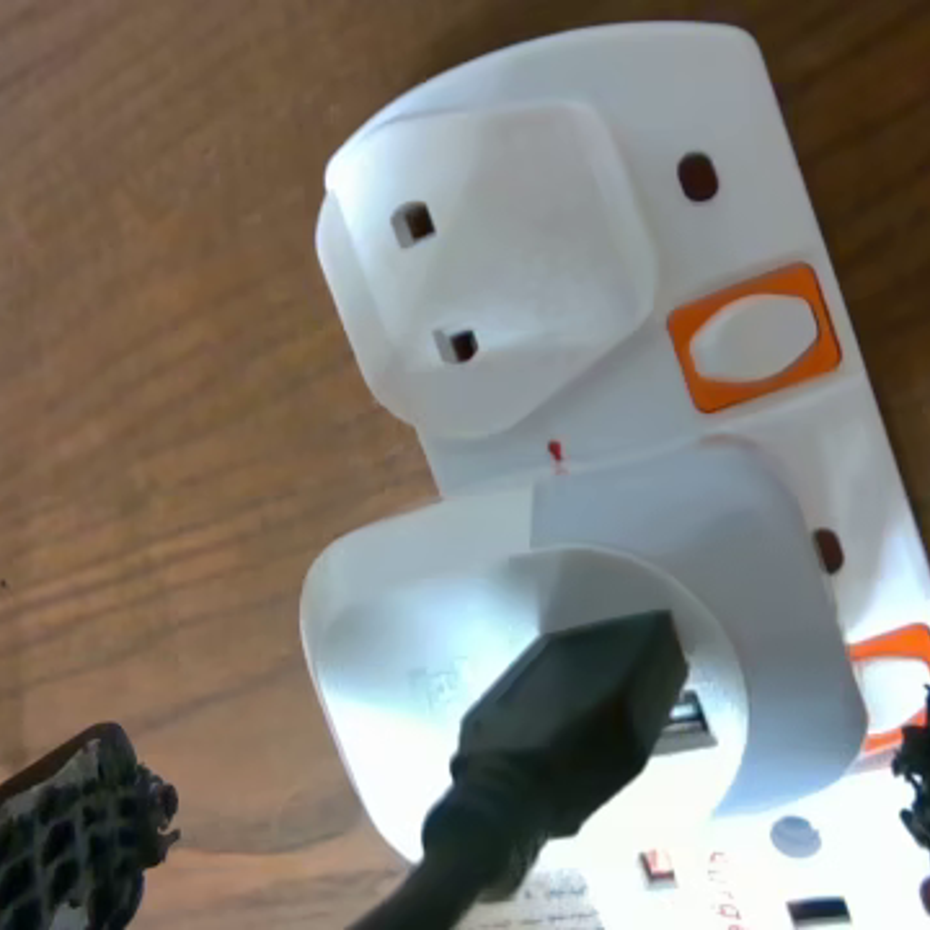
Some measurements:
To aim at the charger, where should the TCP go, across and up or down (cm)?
0.5 cm right, 2.4 cm up

